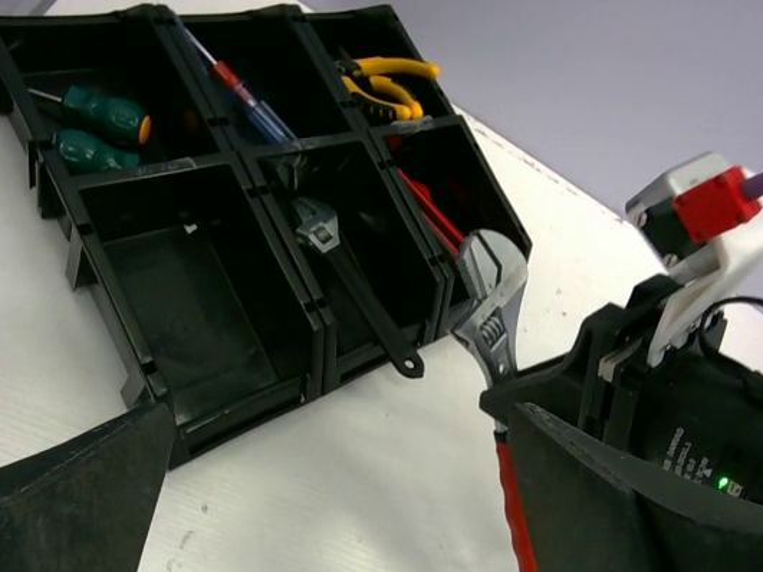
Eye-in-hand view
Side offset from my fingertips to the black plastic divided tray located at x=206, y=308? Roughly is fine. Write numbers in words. Left eleven centimetres
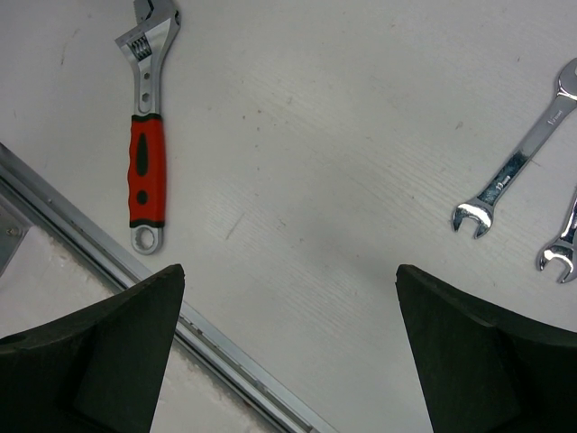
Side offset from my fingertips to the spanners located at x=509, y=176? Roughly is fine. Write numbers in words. Right seventeen centimetres
